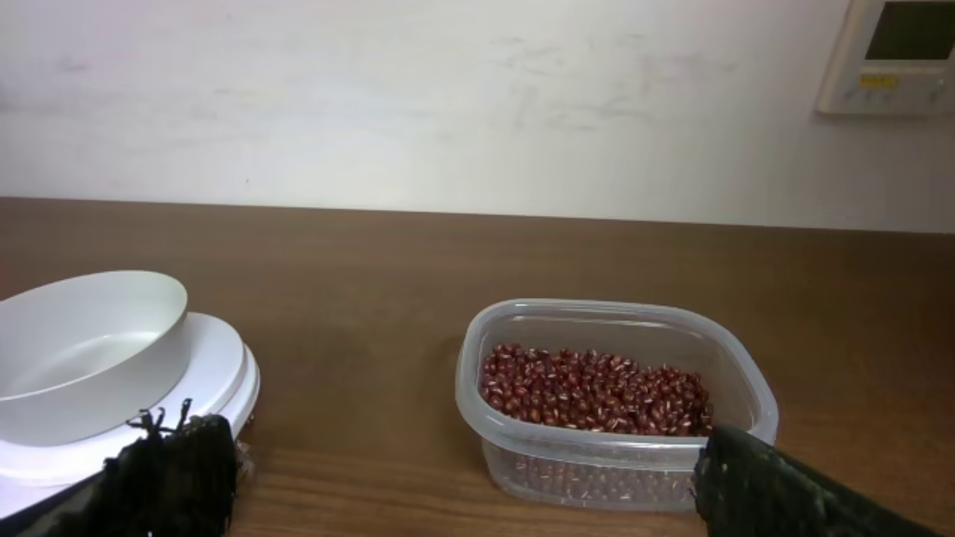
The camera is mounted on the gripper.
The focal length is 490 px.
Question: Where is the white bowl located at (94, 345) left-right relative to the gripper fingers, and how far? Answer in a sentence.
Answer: The sideways correction needed to align the end effector with the white bowl located at (94, 345) is 10.0 in to the left.

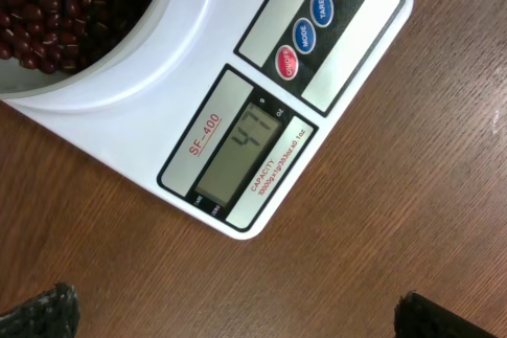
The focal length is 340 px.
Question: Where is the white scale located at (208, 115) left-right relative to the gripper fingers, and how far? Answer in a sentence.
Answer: The sideways correction needed to align the end effector with the white scale located at (208, 115) is 0.6 in to the left.

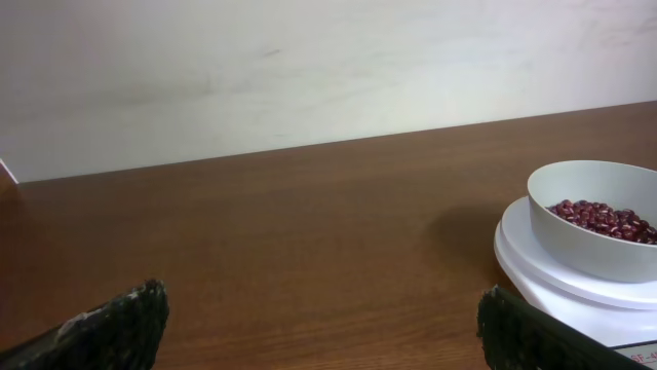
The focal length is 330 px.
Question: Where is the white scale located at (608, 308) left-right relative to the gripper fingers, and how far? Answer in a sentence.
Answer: The sideways correction needed to align the end effector with the white scale located at (608, 308) is 8.1 in to the right.

